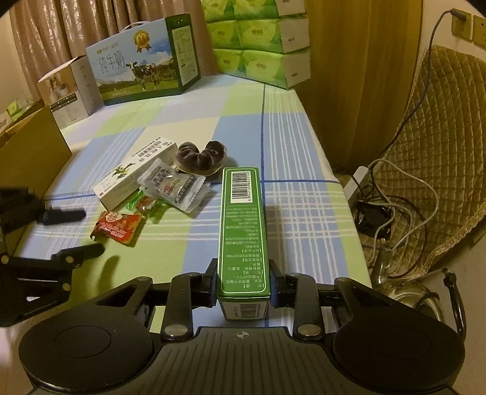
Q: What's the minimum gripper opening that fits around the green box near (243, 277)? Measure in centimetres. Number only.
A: 3
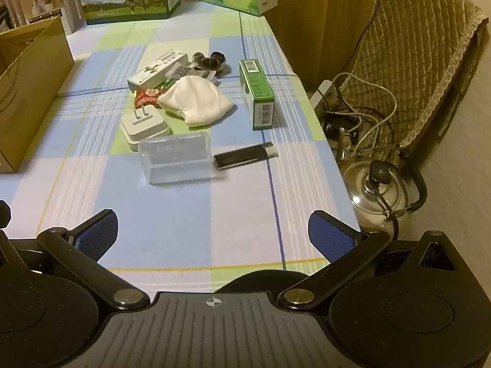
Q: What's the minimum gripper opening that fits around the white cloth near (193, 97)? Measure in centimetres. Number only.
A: 9
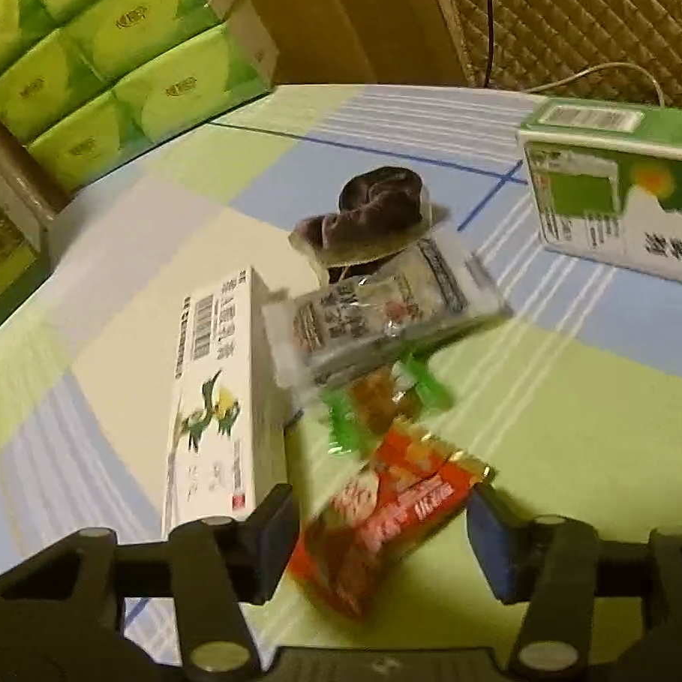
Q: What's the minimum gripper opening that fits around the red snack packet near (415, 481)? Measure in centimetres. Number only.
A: 3
